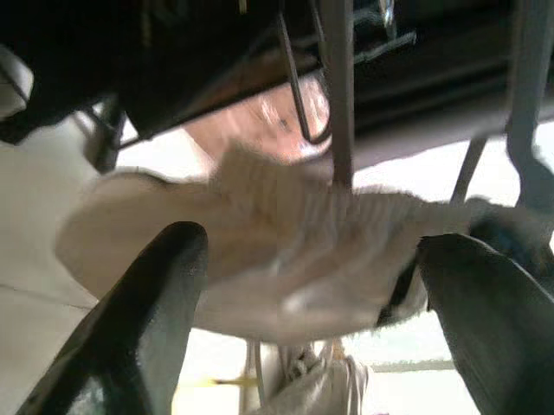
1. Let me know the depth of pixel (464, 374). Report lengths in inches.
3.2 inches
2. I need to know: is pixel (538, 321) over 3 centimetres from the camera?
Yes
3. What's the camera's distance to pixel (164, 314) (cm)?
6.7 centimetres
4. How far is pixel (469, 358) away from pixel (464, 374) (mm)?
6 millimetres
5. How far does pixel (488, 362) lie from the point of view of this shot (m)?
0.071 metres
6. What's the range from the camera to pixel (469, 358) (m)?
0.077 metres
